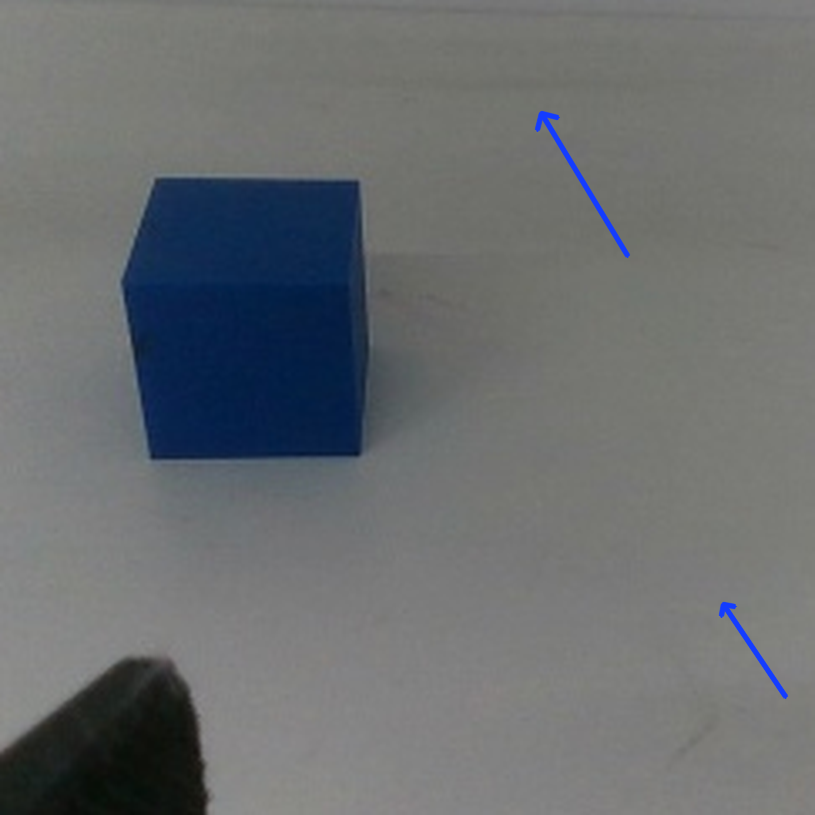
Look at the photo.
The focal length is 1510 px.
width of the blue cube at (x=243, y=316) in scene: 54 mm
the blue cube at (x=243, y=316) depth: 358 mm
